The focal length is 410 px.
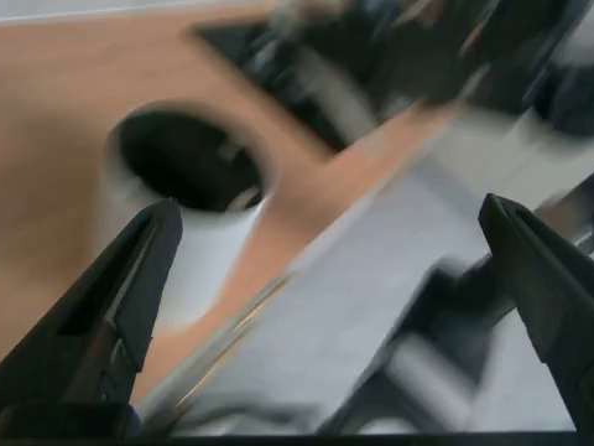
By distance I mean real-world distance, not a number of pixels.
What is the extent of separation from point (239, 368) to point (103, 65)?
92.1 cm

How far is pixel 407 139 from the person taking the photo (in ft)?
3.358

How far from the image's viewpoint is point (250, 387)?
120.0 cm

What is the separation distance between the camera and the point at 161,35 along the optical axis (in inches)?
31.97

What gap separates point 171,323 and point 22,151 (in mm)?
298

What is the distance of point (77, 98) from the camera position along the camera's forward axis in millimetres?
603

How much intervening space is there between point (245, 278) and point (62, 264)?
0.702 ft

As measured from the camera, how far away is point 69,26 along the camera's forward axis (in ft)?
2.295

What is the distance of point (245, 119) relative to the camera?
0.756 metres

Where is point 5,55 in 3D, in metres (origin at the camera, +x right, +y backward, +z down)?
(-0.426, -0.590, -0.246)

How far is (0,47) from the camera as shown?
1.950ft

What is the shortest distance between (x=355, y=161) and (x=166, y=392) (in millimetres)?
588

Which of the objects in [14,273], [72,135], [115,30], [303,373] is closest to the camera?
[14,273]

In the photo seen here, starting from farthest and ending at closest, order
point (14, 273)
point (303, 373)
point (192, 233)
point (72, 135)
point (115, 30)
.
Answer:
point (303, 373), point (115, 30), point (72, 135), point (14, 273), point (192, 233)

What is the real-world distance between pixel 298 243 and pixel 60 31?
53.9cm

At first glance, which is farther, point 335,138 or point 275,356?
point 275,356

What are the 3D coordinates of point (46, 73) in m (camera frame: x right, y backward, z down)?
(-0.375, -0.605, -0.224)

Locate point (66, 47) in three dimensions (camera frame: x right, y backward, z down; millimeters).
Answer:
(-377, -659, -287)

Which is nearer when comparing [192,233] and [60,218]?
[192,233]

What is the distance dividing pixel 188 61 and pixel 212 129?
0.479 metres

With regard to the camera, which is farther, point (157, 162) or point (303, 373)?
point (303, 373)

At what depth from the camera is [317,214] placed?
2.242 ft

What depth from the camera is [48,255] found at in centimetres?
44.1
